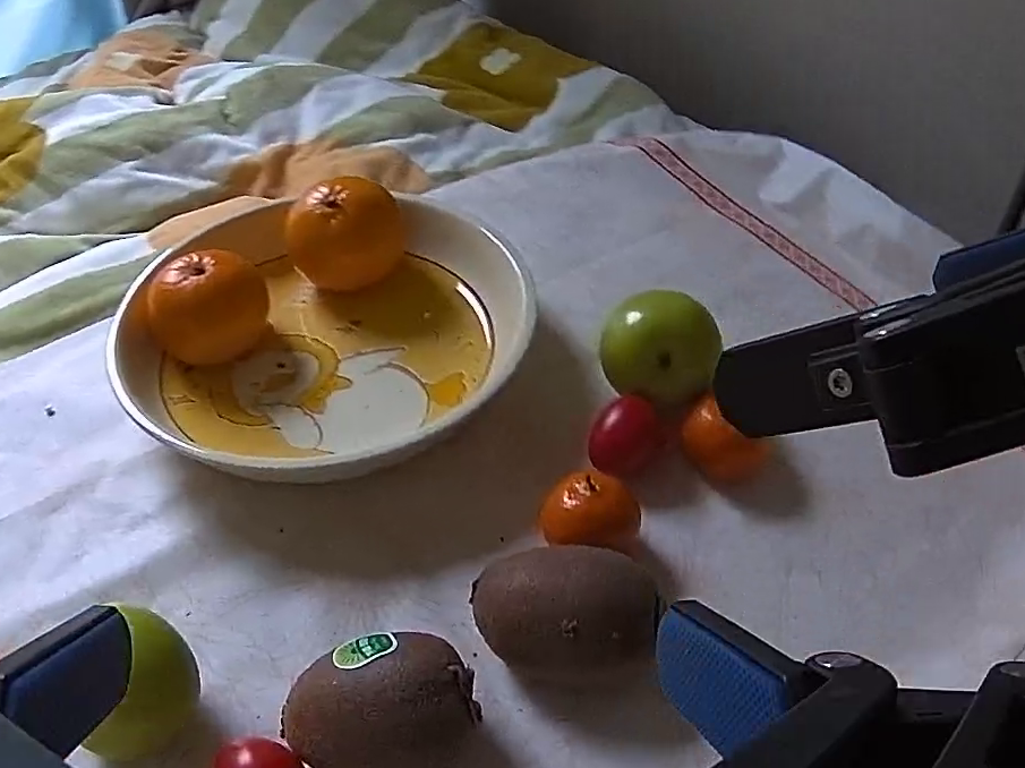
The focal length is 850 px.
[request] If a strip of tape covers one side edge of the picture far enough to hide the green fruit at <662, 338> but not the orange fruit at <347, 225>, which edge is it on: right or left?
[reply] right
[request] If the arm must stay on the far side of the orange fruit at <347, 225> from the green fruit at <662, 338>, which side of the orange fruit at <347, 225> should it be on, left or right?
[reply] left
